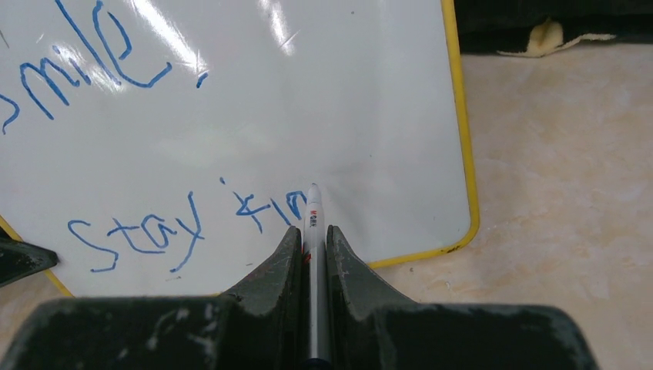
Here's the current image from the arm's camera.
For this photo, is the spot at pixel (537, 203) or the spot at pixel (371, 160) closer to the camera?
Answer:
The spot at pixel (371, 160).
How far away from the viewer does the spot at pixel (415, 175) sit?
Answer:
Around 21.8 cm.
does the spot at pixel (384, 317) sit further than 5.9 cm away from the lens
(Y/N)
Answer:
N.
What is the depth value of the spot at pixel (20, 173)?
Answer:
Around 23.9 cm.
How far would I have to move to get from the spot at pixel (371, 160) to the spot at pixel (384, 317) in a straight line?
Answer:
Around 18.5 cm.
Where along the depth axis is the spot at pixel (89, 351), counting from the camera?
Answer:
Around 3.1 cm.
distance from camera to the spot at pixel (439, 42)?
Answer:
Around 17.5 cm.
